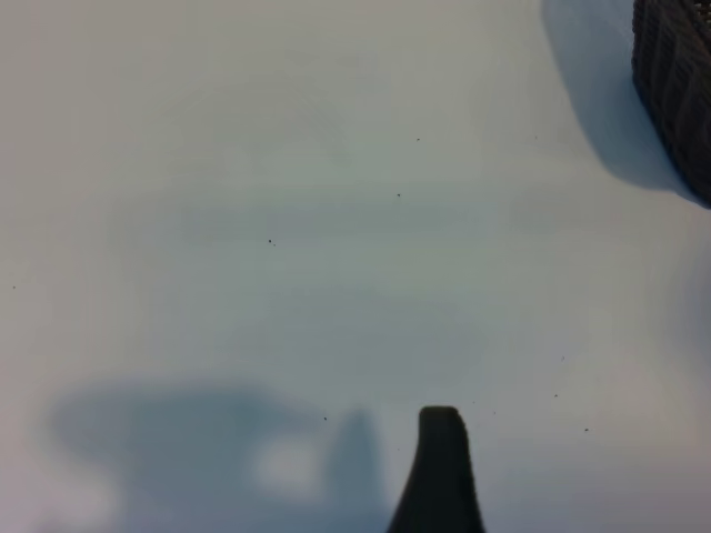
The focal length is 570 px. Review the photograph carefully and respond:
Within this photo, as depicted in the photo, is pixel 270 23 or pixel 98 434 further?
pixel 270 23

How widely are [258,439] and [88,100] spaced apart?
0.751 feet

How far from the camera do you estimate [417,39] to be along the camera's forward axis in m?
0.384

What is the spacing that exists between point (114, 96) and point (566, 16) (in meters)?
0.303

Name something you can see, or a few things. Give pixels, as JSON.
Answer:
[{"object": "basket", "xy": [678, 90]}]

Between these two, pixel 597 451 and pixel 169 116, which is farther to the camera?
pixel 169 116

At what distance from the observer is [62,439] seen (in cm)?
25.0

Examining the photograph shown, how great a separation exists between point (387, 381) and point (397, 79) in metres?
0.196

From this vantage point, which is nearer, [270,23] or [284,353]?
[284,353]

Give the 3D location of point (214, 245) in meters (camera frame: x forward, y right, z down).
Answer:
(0.300, -0.077, -0.003)

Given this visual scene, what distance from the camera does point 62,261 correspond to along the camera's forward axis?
0.293m

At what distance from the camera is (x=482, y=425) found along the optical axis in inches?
10.22

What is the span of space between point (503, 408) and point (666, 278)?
4.56 inches

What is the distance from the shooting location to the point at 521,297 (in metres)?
0.292

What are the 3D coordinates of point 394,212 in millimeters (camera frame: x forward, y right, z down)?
(315, 18, -21)

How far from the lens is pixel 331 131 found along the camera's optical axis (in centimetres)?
34.1

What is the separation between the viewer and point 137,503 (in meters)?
0.239

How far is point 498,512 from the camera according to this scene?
242mm
